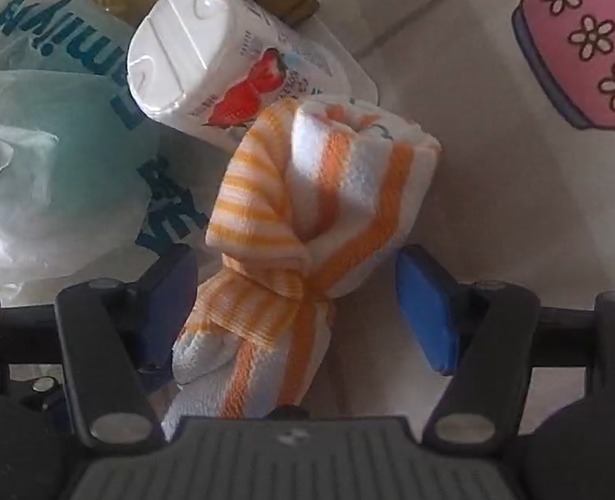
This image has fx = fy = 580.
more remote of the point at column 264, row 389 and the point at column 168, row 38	The point at column 168, row 38.
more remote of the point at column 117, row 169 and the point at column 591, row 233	The point at column 117, row 169.
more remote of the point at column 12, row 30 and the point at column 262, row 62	The point at column 12, row 30.
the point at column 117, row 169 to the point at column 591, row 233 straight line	15.5 cm.
